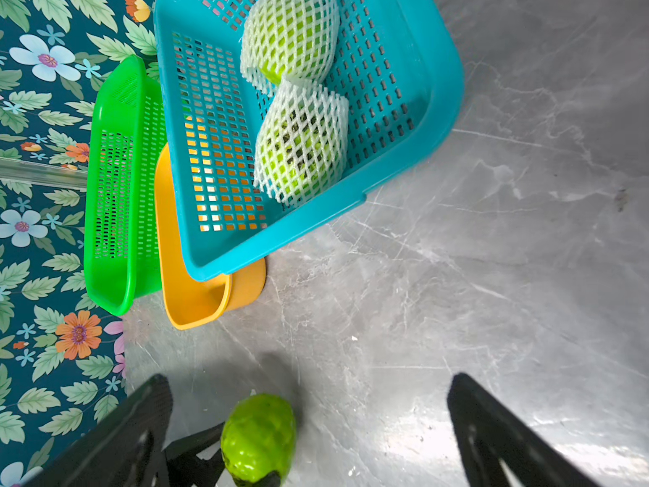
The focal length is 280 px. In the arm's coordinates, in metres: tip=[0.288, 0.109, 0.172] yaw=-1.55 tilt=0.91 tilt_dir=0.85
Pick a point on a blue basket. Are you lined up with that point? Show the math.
Blue basket: pixel (396, 71)
Going straight down, the gripper lands at: (452, 318)
Error right in the image ≈ -0.033 m
Error up in the image ≈ 0.195 m
Image right, in the arm's axes = (cos(yaw), sin(yaw)) = (cos(-1.55), sin(-1.55)) = (0.021, -1.000)
Image up, in the arm's axes = (-sin(yaw), cos(yaw)) = (1.000, 0.021)
Move = error right × image right + error up × image up = -0.033 × (0.021, -1.000) + 0.195 × (1.000, 0.021) = (0.194, 0.037) m
Target = tip + move = (0.288, 0.109) + (0.194, 0.037) = (0.482, 0.146) m
Length of the move = √(0.194² + 0.037²) = 0.197 m
Lined up (within 0.02 m)? 0.197 ≥ 0.02, so no
